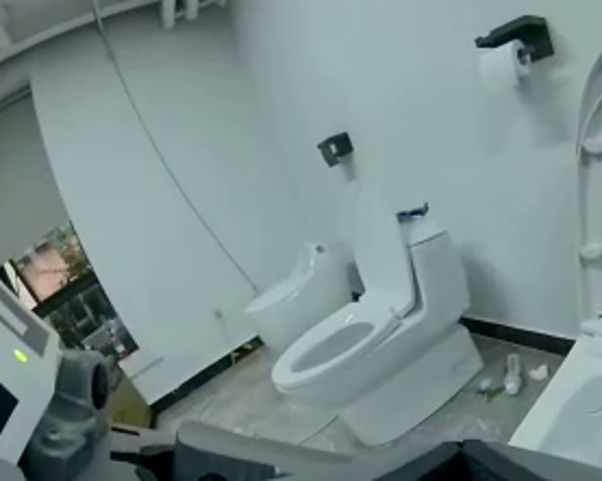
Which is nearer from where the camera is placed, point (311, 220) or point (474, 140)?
point (474, 140)

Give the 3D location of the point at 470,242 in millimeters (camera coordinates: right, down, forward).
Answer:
(636, -3, 1151)

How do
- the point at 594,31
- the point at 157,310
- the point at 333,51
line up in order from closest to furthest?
the point at 594,31, the point at 333,51, the point at 157,310

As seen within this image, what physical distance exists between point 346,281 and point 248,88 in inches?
67.60

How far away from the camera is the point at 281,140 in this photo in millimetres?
2531

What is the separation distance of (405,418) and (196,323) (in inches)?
73.41

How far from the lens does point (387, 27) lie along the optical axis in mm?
1146

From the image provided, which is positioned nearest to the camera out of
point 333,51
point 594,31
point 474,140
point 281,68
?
point 594,31

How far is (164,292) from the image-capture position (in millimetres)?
2494

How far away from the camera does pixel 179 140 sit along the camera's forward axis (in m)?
2.566

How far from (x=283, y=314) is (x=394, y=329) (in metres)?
1.003

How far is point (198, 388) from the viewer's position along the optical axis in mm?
2501

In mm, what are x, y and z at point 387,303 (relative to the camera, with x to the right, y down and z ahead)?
(287, 216, 1101)

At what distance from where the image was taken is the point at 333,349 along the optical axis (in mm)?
1143

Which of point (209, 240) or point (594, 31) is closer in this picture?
point (594, 31)

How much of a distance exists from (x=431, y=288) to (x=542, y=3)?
2.927 ft

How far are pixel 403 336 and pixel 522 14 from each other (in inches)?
39.62

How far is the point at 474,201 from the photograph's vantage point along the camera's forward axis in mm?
1056

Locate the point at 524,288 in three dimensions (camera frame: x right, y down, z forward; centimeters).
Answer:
(77.4, 16.2, 96.5)

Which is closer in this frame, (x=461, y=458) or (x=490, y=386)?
(x=461, y=458)

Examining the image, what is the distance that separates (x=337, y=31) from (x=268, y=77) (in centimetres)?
99.3

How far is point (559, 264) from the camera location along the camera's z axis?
0.794 meters

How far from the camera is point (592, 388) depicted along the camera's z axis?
362 millimetres
